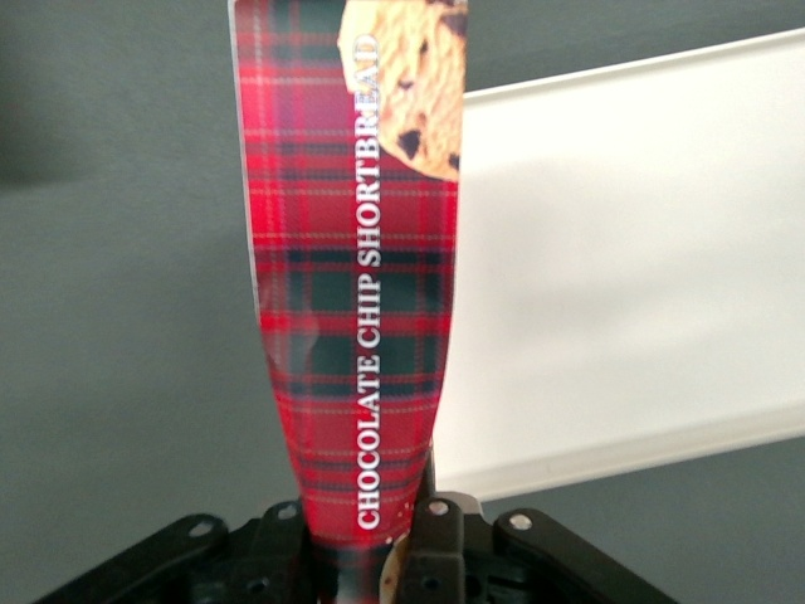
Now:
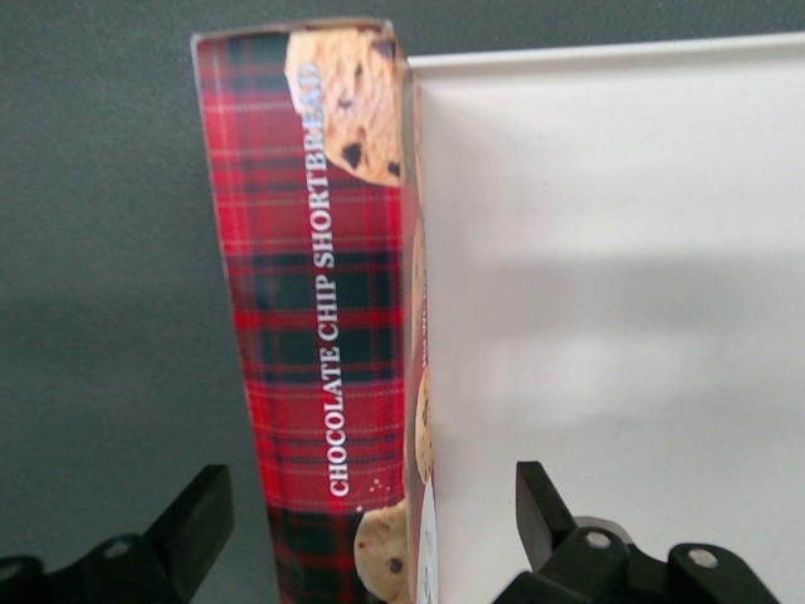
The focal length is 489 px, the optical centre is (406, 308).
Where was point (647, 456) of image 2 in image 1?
[572, 317]
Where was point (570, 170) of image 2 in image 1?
[495, 155]
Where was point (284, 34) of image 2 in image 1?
moved
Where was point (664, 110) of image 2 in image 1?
[539, 115]
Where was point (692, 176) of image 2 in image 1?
[562, 148]
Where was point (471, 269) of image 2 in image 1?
hidden
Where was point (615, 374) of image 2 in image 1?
[544, 269]
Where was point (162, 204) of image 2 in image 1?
hidden
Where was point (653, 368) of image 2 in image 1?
[564, 261]
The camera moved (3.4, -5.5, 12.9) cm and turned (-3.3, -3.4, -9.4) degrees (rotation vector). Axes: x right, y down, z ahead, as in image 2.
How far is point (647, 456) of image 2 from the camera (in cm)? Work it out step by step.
Match in image 1: (572, 317)
Lens distortion: small
Corrected for the turn = (572, 317) rotated by (3.3, 3.4, 9.4) degrees = (603, 319)
Disparity in y = 319 − 456 = -137 px
Pixels from centre = 319 − 308 = 11 px
Depth = (focal length × move down − pixels from centre × move ahead) ÷ disparity = (489 × (-5.5) − 11 × 12.9) ÷ (-137) = (-2689.5 − 141.9) ÷ (-137) = -2831.4 ÷ (-137) = 20.7 cm
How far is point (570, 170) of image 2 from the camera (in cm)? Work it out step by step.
Match in image 1: (495, 155)
Lens distortion: small
Corrected for the turn = (495, 155) rotated by (3.3, 3.4, 9.4) degrees = (554, 141)
Disparity in y = 141 − 170 = -29 px
Pixels from centre = 141 − 308 = -167 px
Depth = (focal length × move down − pixels from centre × move ahead) ÷ disparity = (489 × (-5.5) − (-167) × 12.9) ÷ (-29) = (-2689.5 − (-2154.3)) ÷ (-29) = -535.2 ÷ (-29) = 18.5 cm
